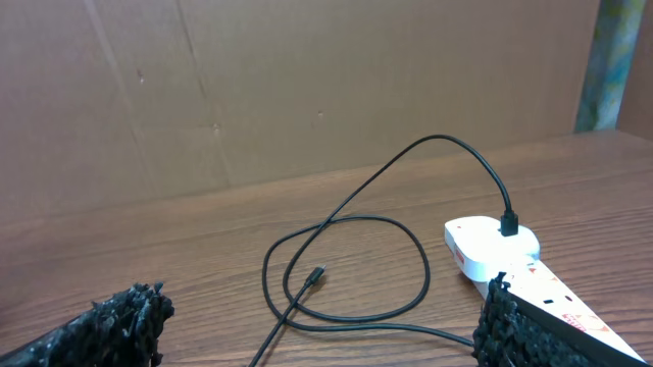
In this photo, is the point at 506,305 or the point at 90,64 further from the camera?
the point at 90,64

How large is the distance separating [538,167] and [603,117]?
219mm

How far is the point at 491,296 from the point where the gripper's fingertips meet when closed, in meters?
0.047

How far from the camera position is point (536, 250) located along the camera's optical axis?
28.8 cm

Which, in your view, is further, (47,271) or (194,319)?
(47,271)

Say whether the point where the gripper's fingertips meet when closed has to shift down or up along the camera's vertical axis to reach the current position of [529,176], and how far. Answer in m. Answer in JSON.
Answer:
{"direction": "up", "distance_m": 0.043}

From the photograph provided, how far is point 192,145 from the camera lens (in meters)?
0.608

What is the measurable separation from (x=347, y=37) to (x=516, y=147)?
14.30 inches

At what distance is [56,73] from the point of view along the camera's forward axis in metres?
0.552

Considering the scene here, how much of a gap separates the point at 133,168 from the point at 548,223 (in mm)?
675

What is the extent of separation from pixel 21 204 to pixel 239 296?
579mm

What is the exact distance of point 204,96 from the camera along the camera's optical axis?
57.4 cm

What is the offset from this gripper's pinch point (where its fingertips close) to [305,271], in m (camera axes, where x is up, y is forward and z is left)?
(-0.070, 0.293, 0.021)

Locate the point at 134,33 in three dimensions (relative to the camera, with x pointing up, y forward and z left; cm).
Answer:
(24.2, 53.1, 30.6)

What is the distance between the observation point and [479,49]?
55.3 cm

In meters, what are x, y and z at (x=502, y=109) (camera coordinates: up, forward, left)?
(0.131, 0.595, -0.324)

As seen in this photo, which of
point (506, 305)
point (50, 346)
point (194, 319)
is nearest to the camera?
point (50, 346)

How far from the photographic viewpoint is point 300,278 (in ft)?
1.240

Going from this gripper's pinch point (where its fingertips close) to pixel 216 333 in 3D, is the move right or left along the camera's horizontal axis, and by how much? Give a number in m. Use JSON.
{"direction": "left", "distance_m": 0.105}

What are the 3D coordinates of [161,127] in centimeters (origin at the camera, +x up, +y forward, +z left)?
(9.8, 59.4, 29.1)

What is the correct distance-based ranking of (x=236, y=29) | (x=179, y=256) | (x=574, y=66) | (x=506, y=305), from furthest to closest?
(x=574, y=66)
(x=236, y=29)
(x=179, y=256)
(x=506, y=305)

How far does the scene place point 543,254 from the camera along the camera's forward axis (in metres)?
0.350

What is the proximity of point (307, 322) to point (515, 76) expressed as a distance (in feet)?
1.764

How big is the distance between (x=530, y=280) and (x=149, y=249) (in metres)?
0.480

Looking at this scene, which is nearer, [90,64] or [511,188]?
[511,188]

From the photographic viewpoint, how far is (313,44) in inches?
21.43

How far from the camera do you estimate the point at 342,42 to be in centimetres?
54.4
